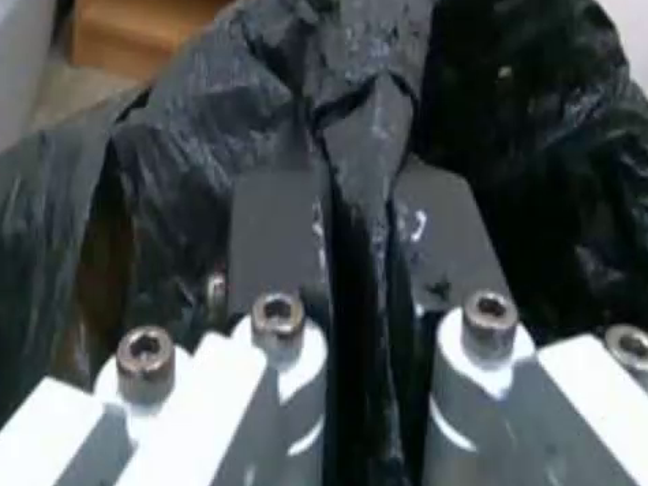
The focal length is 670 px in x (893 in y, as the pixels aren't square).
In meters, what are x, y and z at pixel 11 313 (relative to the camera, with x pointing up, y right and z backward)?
(-0.012, -0.069, -0.145)

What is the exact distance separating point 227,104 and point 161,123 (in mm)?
14

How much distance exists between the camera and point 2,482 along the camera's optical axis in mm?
69

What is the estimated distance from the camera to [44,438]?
0.07 metres

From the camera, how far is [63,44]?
41.59 inches

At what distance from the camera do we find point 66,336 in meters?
0.14

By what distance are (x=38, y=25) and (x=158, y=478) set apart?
888 millimetres

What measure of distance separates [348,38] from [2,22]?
27.28 inches

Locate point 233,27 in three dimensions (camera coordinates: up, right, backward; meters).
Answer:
(0.036, -0.020, -0.146)

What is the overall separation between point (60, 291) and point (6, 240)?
0.02 m

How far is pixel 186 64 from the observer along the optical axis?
0.14m

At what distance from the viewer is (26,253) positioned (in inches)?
5.65

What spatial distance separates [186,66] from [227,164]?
0.02 m

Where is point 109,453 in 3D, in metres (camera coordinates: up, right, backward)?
(-0.019, -0.026, -0.080)

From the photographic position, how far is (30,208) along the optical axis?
14.6 cm

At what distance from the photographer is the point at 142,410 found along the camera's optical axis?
85 millimetres

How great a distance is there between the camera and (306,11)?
0.463 ft

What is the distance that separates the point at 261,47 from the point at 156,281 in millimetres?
43
